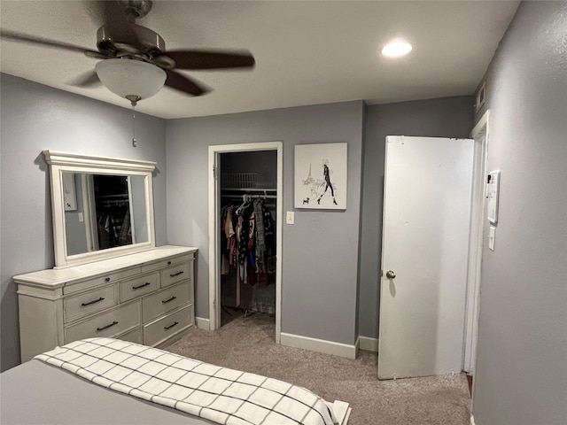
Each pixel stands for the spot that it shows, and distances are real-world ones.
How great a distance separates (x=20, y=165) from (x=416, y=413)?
128 inches

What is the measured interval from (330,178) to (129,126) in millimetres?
2036

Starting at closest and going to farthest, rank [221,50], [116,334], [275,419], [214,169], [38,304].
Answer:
[275,419], [221,50], [38,304], [116,334], [214,169]

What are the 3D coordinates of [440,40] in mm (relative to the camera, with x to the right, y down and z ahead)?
(827, -906, 1673)

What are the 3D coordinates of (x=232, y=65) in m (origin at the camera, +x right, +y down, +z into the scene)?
(-0.25, -0.73, 1.58)

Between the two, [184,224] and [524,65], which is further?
[184,224]

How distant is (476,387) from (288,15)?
2.33 m

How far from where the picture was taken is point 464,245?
245cm

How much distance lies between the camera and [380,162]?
2926 mm

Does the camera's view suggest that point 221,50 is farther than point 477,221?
No

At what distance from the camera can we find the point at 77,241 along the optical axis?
2639 millimetres

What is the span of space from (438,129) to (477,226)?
887 millimetres

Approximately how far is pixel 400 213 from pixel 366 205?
1.80 ft

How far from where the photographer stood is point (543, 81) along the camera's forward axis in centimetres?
105

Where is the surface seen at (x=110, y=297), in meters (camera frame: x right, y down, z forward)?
(-1.37, 0.68, 2.52)

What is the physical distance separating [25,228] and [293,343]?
7.95 feet

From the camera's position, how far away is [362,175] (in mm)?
2902

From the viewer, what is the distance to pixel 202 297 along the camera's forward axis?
355cm

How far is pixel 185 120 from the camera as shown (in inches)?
137

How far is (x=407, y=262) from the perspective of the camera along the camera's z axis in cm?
248

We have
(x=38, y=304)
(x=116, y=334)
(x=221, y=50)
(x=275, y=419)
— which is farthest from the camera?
(x=116, y=334)

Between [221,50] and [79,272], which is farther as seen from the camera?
[79,272]

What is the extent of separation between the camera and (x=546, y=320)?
96cm
